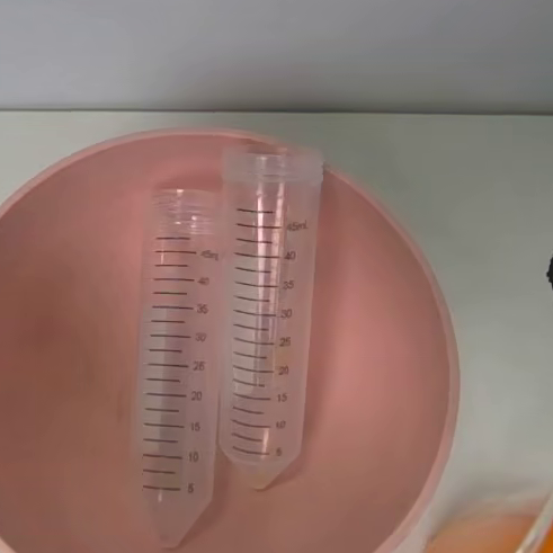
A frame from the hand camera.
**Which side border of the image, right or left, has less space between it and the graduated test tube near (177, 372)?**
Left.

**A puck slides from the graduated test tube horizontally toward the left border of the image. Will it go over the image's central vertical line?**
No.

